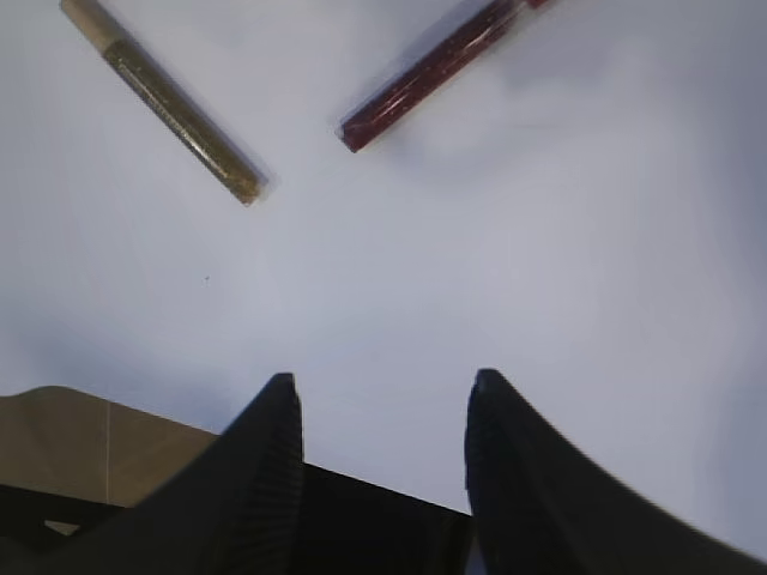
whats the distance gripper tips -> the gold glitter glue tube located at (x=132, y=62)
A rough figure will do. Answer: 24 centimetres in a straight line.
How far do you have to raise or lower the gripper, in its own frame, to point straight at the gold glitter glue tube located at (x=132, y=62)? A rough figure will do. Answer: The gripper should go 4 centimetres up.
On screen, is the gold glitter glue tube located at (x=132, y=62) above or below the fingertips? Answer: In the picture, the gold glitter glue tube located at (x=132, y=62) is above the fingertips.
